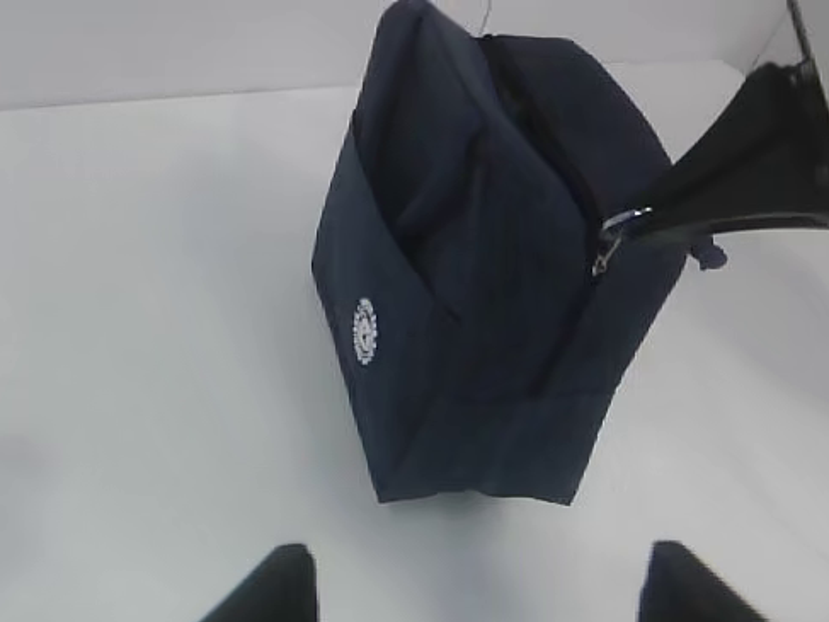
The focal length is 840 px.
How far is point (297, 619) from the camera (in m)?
0.102
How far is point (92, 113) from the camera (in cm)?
58.7
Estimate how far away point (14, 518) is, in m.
0.409
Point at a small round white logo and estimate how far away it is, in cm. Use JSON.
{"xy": [366, 329], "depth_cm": 42.4}
